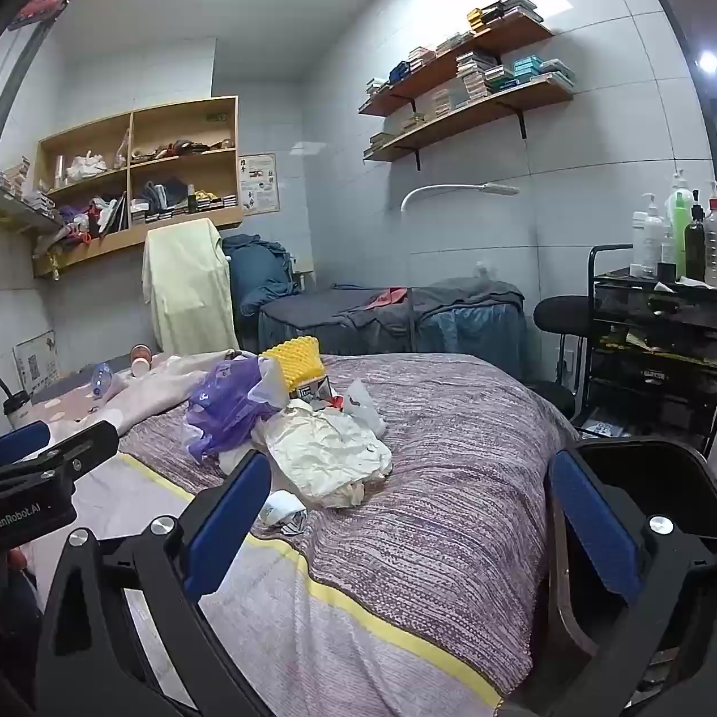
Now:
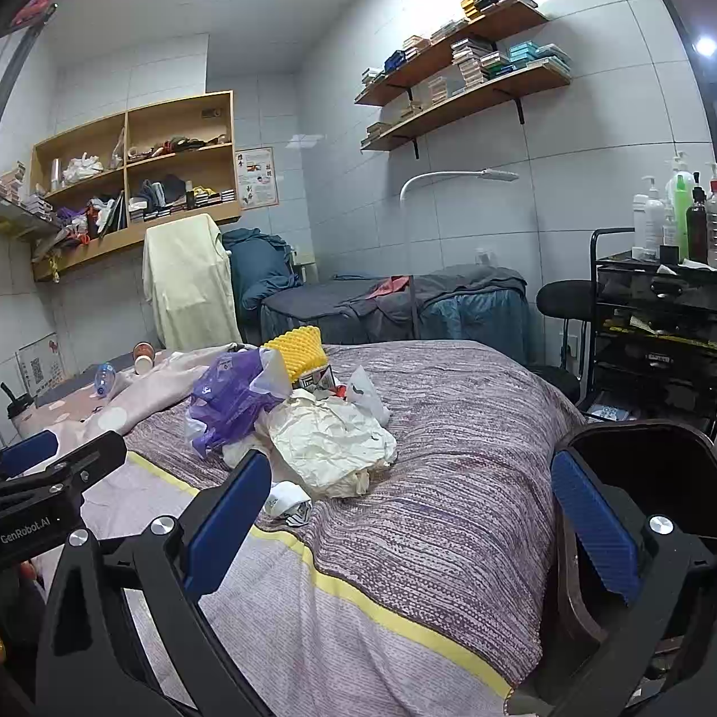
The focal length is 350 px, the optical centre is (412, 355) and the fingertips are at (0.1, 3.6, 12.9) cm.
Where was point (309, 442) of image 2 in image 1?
[305, 452]
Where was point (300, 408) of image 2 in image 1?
[297, 417]
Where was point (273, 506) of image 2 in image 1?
[269, 514]
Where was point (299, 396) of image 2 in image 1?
[297, 406]
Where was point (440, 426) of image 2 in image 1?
[435, 439]
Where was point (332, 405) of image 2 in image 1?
[329, 416]
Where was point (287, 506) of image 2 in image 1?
[282, 514]
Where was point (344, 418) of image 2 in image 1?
[340, 429]
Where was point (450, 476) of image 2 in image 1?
[444, 489]
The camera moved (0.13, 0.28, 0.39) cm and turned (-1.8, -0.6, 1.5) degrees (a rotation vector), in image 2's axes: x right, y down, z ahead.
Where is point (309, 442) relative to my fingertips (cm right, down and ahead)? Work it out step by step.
In image 1: (305, 452)
Lens distortion: small
Corrected for the turn = (305, 452) rotated by (1.8, 0.6, -1.5) degrees = (312, 443)
Shift in x = 312 - 309 = 3 px, too small to triangulate
Estimated depth ≈ 29.1 cm
Right of the camera ≈ -9.1 cm
Down from the camera ≈ 7.6 cm
Offset = (right, down, depth) - fingertips = (-9.1, 7.6, 29.1) - (0.1, 3.6, 12.9) = (-9.2, 4.0, 16.2) cm
Would closing now pinch that exact spot? no
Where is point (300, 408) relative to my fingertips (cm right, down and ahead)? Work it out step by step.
In image 1: (297, 417)
Lens distortion: small
Corrected for the turn = (297, 417) rotated by (1.8, 0.6, -1.5) degrees = (303, 408)
Shift in x = 303 - 300 = 3 px, too small to triangulate
Estimated depth ≈ 33.8 cm
Right of the camera ≈ -11.4 cm
Down from the camera ≈ 5.3 cm
Offset = (right, down, depth) - fingertips = (-11.4, 5.3, 33.8) - (0.1, 3.6, 12.9) = (-11.5, 1.7, 20.9) cm
Would closing now pinch that exact spot? no
